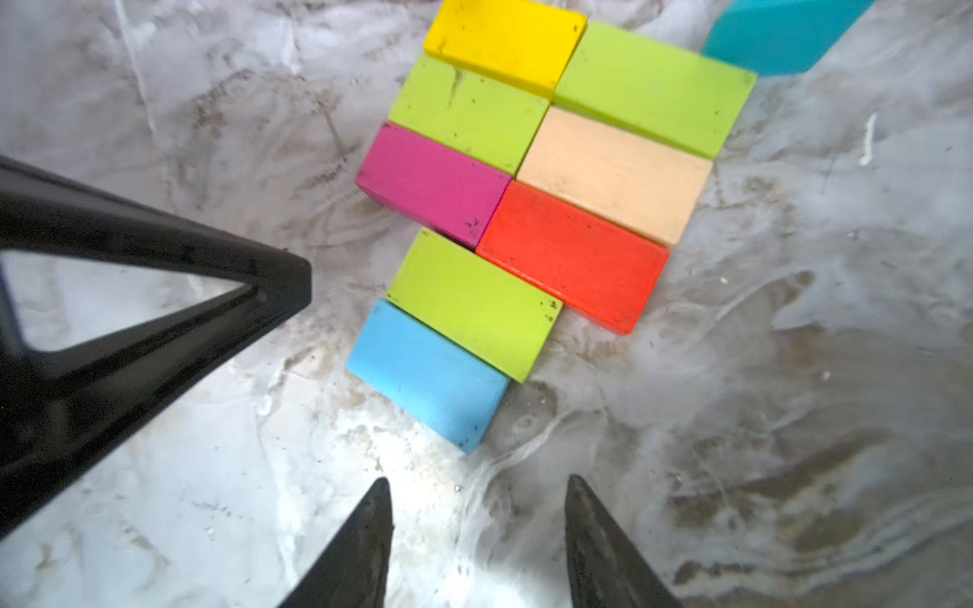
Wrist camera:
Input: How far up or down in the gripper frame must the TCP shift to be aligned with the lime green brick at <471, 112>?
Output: Up 3.5 inches
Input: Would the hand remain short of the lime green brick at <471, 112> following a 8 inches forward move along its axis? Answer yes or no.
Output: No
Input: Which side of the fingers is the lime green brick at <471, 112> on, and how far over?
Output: Left 0.2 inches
